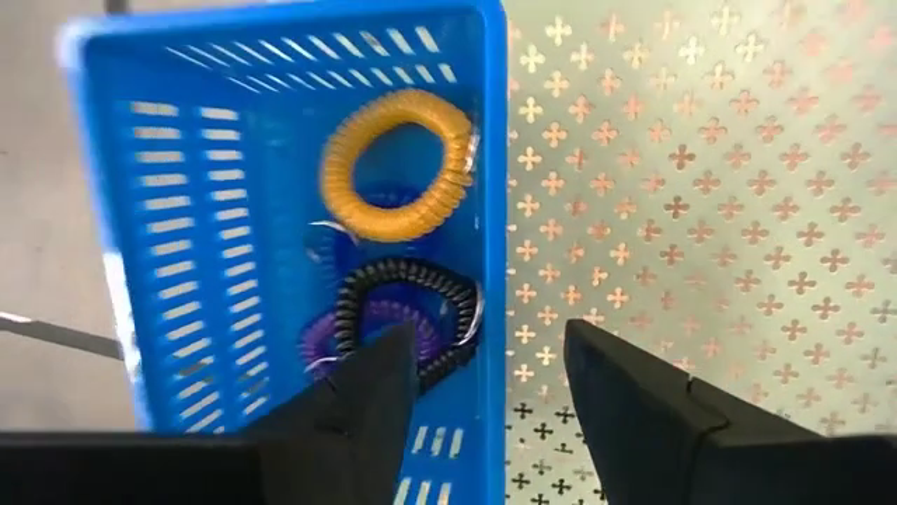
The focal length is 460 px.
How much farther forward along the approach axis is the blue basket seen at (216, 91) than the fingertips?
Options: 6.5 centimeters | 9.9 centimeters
6.5 centimeters
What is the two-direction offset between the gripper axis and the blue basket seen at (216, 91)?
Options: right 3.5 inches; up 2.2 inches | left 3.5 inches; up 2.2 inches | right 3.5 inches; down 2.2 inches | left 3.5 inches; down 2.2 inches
left 3.5 inches; up 2.2 inches
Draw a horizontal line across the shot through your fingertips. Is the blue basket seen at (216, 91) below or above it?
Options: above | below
above
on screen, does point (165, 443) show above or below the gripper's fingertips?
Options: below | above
below
